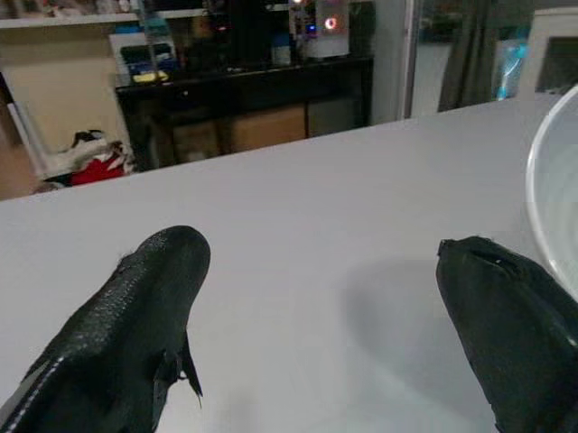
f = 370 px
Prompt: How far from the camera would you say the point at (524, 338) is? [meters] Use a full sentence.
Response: From where the picture was taken, the point at (524, 338) is about 0.067 m away.

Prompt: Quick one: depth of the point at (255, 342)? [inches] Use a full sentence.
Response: The distance between the lens and the point at (255, 342) is 9.6 in.

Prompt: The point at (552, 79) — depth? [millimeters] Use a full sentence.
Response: From the viewpoint of this photo, the point at (552, 79) is 1116 mm away.

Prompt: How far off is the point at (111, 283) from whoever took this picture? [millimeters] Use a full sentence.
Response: The camera is separated from the point at (111, 283) by 70 mm.

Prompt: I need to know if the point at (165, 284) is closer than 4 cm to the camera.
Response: No

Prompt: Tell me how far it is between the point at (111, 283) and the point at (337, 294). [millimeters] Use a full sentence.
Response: Between the point at (111, 283) and the point at (337, 294), the distance is 228 mm.

